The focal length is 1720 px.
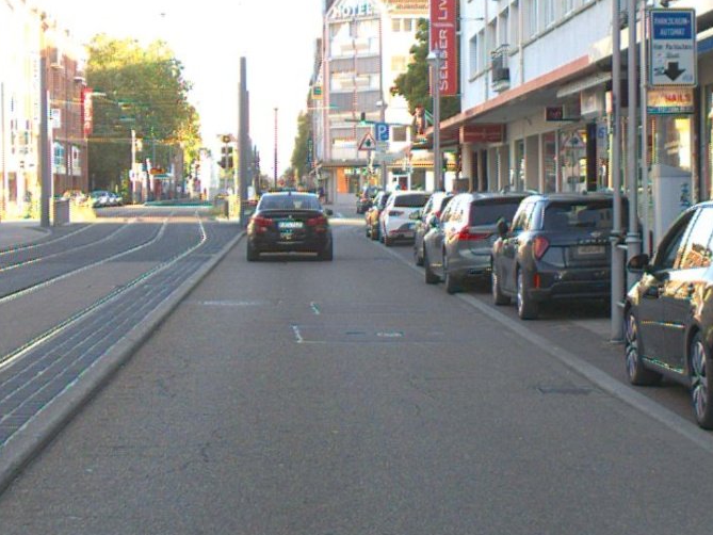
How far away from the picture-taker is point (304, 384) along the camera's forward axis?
14009 mm

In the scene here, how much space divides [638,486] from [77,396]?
466cm

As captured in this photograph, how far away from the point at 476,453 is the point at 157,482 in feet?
6.89

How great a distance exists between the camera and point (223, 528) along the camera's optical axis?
801 centimetres

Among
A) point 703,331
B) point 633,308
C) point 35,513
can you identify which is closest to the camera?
point 35,513

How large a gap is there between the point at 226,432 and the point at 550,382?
13.3ft

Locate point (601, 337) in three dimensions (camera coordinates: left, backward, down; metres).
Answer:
(-2.55, -18.00, 0.69)

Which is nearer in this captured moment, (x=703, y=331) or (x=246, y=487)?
(x=246, y=487)

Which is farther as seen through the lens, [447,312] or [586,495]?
[447,312]

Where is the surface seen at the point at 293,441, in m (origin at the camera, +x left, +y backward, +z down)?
(0.39, -10.67, 1.02)

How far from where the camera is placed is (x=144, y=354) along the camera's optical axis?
53.4ft

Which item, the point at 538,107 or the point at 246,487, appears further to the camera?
the point at 538,107

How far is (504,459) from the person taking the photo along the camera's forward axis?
1007 centimetres

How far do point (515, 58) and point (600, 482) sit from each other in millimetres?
42832

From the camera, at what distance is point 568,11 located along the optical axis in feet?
142

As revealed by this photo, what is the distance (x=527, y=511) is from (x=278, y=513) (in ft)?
3.96

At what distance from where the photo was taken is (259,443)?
10714 mm

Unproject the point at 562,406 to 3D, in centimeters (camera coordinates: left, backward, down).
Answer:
(-151, -1269, 97)

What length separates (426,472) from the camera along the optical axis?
31.2 ft

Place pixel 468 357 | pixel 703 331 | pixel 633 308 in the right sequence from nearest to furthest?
pixel 703 331, pixel 633 308, pixel 468 357

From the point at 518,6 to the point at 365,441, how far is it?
42735mm

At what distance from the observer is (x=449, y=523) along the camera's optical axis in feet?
26.6

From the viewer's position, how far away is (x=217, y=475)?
9333 millimetres
